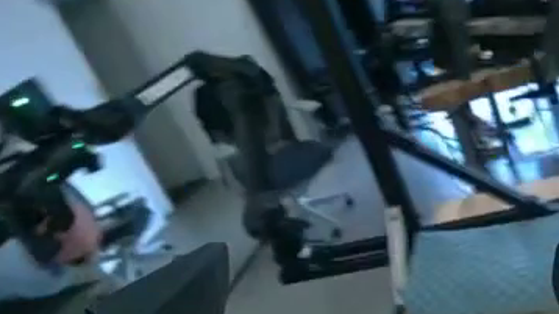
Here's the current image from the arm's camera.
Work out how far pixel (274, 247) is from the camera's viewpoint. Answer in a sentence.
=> The estimated depth of pixel (274, 247) from the camera is 94.8cm.
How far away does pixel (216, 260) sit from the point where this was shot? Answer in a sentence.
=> The image puts pixel (216, 260) at a depth of 10.0cm.
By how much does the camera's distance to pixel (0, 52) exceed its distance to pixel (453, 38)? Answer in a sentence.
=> Relative to pixel (453, 38), pixel (0, 52) is further back by 321.8cm.
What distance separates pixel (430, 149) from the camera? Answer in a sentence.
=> Along the camera's viewing axis, pixel (430, 149) is 75.7cm out.
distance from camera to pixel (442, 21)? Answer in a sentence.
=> Pixel (442, 21) sits 36.0cm from the camera.
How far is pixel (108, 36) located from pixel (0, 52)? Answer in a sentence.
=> Going straight from pixel (108, 36) to pixel (0, 52) covers 104.1cm.
